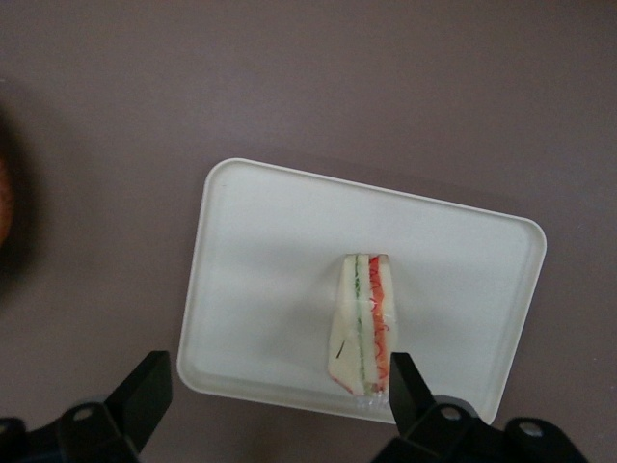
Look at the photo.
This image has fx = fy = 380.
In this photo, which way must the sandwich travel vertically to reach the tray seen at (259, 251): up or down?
up
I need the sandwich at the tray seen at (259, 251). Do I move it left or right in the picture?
left
